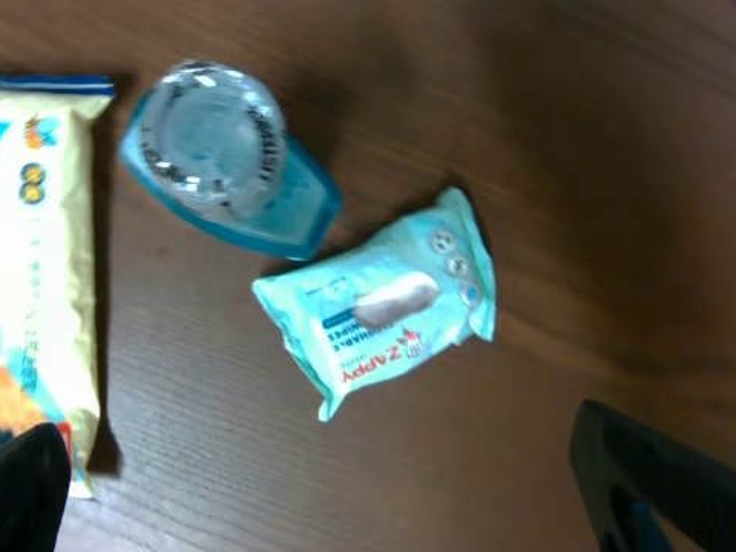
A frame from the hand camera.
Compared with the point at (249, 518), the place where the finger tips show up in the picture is higher.
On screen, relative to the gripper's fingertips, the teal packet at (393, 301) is higher.
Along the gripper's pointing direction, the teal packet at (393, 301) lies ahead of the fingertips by 6.0 in.
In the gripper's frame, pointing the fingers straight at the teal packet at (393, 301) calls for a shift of 1.7 in right and 1.8 in down.
